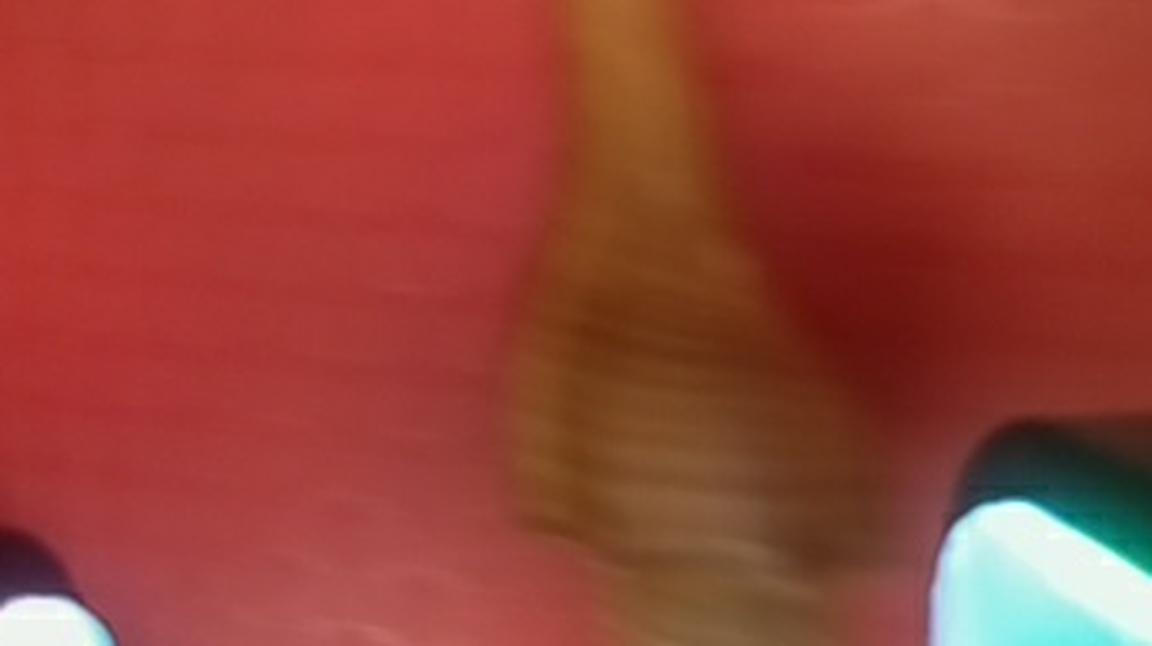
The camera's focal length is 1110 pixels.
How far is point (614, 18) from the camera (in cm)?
9.9
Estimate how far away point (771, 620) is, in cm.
8.8
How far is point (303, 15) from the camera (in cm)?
11.1
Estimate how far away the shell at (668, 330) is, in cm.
9.5
